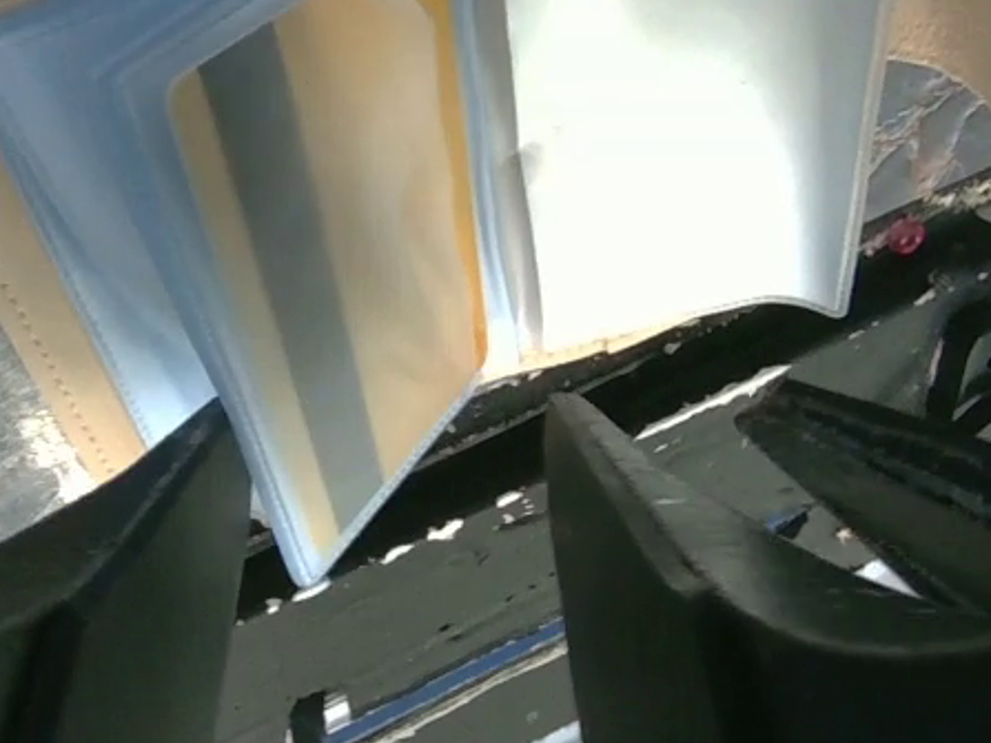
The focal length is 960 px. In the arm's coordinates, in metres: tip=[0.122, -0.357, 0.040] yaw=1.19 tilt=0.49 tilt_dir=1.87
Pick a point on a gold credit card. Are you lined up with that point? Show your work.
Gold credit card: at (344, 231)
Where the gripper would land: (386, 401)
Error right in the picture ≈ -0.006 m
Error up in the picture ≈ 0.031 m
Picture right, in the arm's axes = (cos(yaw), sin(yaw)) = (cos(1.19), sin(1.19)) = (0.372, 0.928)
Picture up, in the arm's axes = (-sin(yaw), cos(yaw)) = (-0.928, 0.372)
Move = error right × picture right + error up × picture up = -0.006 × (0.372, 0.928) + 0.031 × (-0.928, 0.372) = (-0.031, 0.006) m
Goal = tip + move = (0.122, -0.357) + (-0.031, 0.006) = (0.091, -0.351) m
Length of the move = √((-0.031)² + 0.006²) = 0.032 m
Lined up (within 0.02 m)? 0.032 ≥ 0.02, so no
